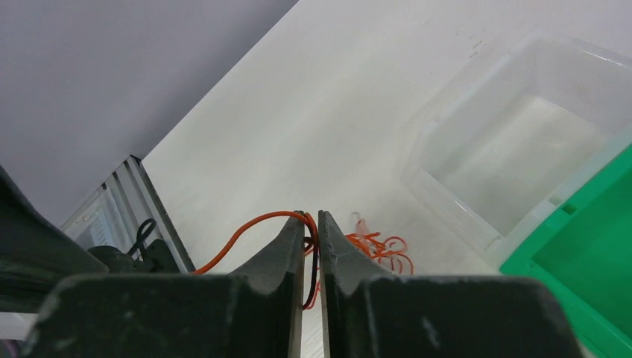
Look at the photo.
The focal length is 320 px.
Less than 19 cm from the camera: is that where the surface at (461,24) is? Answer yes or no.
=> no
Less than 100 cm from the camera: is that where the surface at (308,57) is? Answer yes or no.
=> yes
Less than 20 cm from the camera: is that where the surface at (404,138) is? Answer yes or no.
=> no
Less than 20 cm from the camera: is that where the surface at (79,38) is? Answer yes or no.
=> no
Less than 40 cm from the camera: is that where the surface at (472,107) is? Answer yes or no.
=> yes
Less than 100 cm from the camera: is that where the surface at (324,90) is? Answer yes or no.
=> yes
